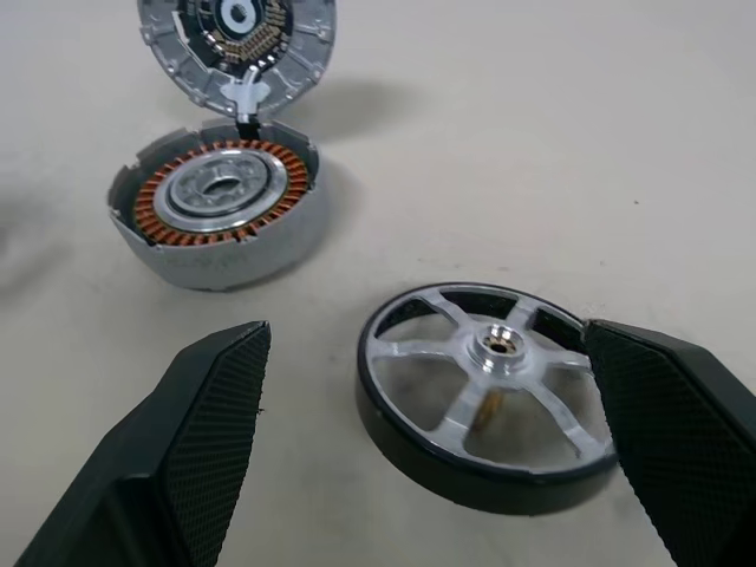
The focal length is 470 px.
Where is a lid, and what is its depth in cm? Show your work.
Pixel: (245, 58)
Edges: (158, 61), (327, 61)
Size in the image = 327 - 158 = 169 px
Physical size ≈ 8.2 cm
Distance from the camera = focal length × physical size / size in the image = 470 × 8.2 / 169 = 22.8 cm
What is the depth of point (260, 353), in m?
0.097
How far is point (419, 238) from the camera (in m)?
0.209
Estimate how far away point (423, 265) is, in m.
0.199
